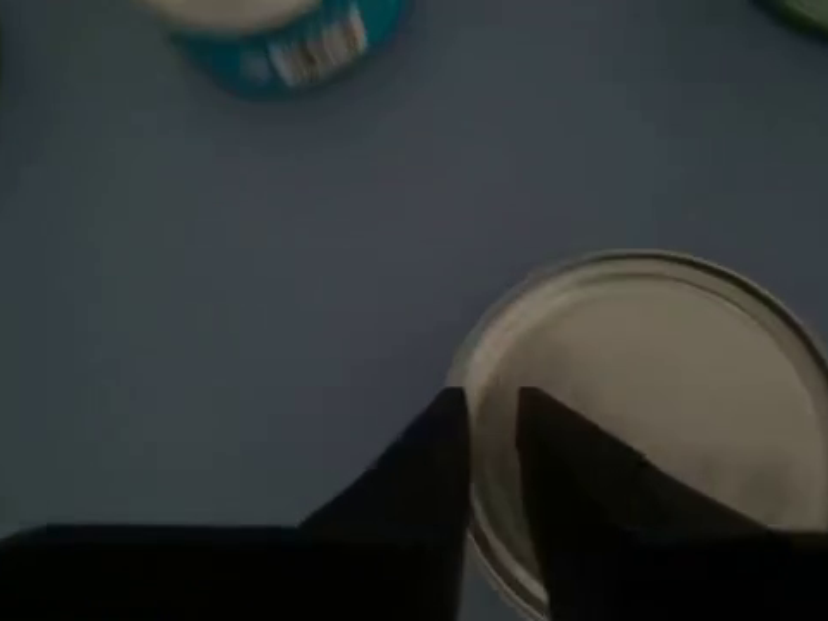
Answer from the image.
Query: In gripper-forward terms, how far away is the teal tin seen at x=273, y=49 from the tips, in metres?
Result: 0.079 metres
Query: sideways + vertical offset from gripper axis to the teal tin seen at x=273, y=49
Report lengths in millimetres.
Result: 58 millimetres left, 70 millimetres up
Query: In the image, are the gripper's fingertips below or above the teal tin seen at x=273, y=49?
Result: below
